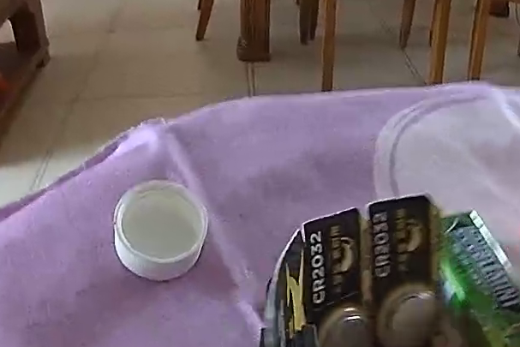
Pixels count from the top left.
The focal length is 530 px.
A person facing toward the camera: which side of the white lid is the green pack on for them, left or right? left
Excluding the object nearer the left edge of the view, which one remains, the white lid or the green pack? the green pack
